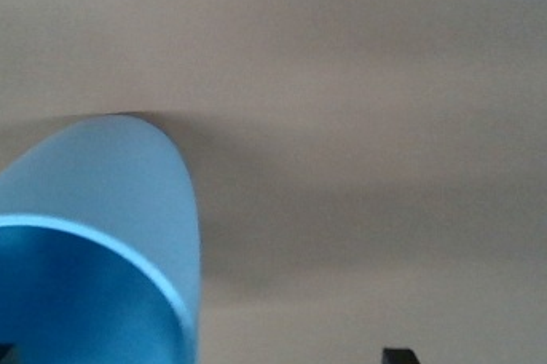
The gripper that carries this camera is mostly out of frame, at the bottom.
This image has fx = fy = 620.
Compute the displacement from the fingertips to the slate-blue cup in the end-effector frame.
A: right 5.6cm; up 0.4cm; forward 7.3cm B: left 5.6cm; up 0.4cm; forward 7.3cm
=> B
